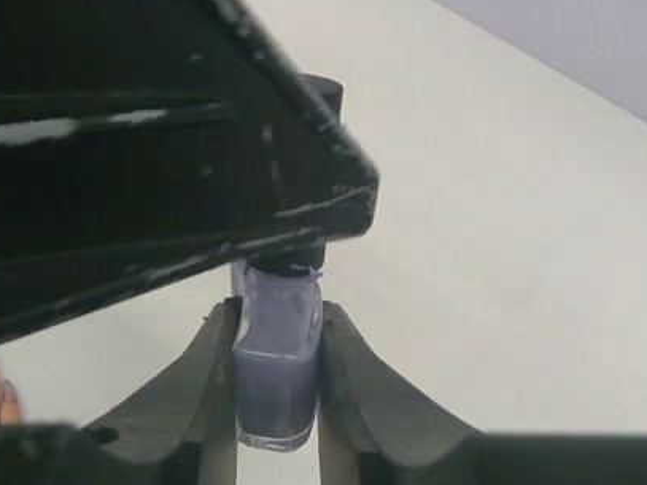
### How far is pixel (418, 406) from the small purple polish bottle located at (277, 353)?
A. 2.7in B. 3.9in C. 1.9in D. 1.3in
D

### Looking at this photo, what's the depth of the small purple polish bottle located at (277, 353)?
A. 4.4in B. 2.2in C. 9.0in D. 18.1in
A

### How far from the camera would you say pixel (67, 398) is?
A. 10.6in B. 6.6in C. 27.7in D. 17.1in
D

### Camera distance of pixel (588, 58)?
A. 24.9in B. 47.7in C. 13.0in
A

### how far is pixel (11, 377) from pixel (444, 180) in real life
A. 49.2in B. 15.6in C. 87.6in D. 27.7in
B

